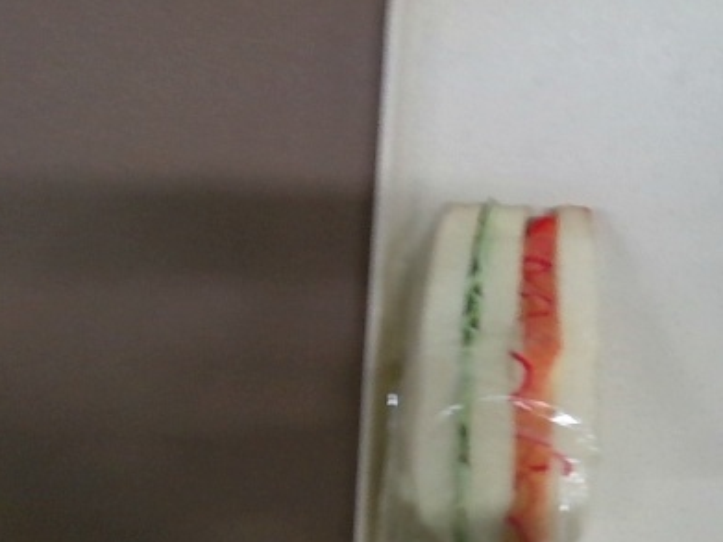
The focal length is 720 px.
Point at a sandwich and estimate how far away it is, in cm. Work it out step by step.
Position in the image: (490, 446)
Endpoints: (387, 459), (594, 473)
Apparent size = √((594 − 387)² + (473 − 459)²) = 207 px
True size ≈ 5.0 cm
Depth = focal length × true size ÷ apparent size = 720 × 5.0 ÷ 207 = 17.4 cm
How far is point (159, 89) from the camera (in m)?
0.233
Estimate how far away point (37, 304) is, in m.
0.248
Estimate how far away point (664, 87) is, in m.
0.229
